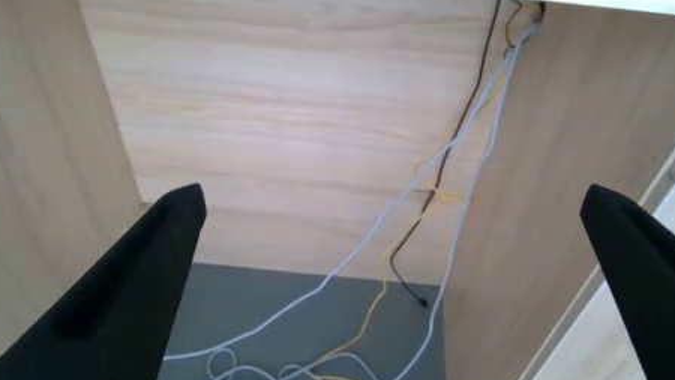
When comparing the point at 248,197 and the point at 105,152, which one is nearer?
the point at 105,152

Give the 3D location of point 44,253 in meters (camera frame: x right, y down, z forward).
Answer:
(-0.509, 0.112, 0.880)

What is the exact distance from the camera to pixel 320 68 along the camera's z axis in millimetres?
924

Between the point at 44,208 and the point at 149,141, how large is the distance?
0.27m

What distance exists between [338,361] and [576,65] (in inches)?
33.08

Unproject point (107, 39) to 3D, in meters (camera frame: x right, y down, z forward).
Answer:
(-0.412, -0.266, 0.929)

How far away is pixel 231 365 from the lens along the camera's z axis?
116.0 cm

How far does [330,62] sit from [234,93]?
20.2cm

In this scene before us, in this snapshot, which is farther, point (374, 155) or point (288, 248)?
point (288, 248)

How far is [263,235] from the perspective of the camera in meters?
1.25

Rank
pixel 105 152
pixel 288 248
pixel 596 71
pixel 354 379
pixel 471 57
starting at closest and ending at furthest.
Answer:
pixel 596 71 < pixel 471 57 < pixel 105 152 < pixel 354 379 < pixel 288 248

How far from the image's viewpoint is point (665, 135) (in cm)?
43.9

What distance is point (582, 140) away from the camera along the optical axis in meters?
0.58

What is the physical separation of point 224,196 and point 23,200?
42.7cm

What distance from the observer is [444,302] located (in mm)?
1250

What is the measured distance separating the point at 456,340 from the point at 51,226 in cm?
83.6

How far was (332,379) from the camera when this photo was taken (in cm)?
114.0

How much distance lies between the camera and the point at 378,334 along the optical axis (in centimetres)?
121.6

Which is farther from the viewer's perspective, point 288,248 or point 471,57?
point 288,248

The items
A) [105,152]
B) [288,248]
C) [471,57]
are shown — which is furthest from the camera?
[288,248]

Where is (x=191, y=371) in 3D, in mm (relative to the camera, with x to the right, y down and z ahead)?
(-342, 428, 1154)

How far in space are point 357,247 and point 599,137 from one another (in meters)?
0.76

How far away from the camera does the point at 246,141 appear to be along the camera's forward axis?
1.06m
